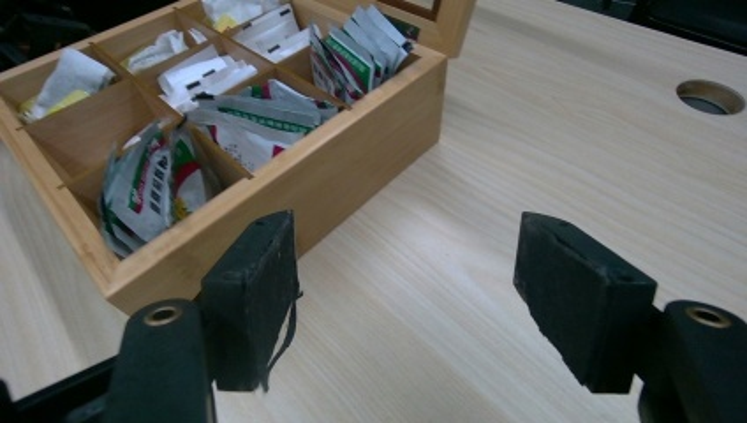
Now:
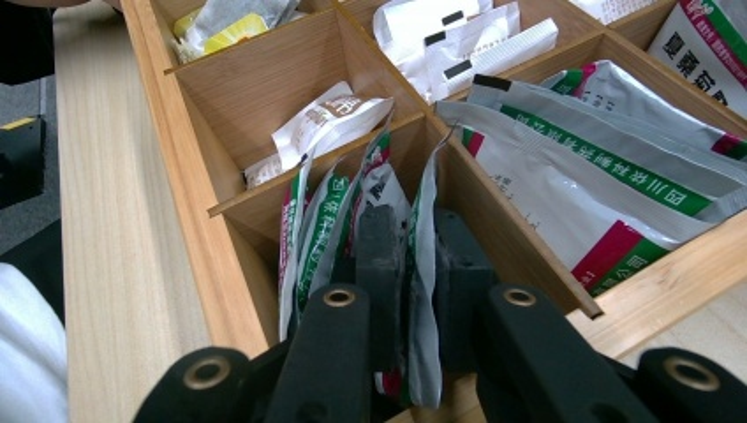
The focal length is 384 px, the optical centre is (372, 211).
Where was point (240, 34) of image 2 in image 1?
[70, 102]
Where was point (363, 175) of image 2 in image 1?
[148, 153]
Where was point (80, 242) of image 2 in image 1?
out of view
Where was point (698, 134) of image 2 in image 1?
[307, 102]
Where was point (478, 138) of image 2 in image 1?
[214, 127]
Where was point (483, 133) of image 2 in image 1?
[215, 124]
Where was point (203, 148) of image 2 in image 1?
[51, 164]
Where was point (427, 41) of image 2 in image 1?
[188, 87]
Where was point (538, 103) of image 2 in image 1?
[229, 102]
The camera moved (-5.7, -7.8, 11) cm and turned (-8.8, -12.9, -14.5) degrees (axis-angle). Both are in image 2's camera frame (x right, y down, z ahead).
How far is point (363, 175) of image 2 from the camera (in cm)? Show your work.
Match in image 1: (148, 153)
Lens distortion: small
With the camera's turn undone = (148, 153) rotated by (8.8, 12.9, 14.5) degrees = (271, 58)
Disparity in y = 58 - 175 = -117 px
Pixels from centre = 58 - 211 = -153 px
Depth = (focal length * move down - pixels from centre * move ahead) / disparity = (384 * (-7.8) - (-153) * 11) / (-117) = (-2995.2 - (-1683)) / (-117) = -1312.2 / (-117) = 11.2 cm
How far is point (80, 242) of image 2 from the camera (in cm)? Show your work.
Match in image 1: out of view, so can't triangulate
Estimated depth ~ 19.7 cm
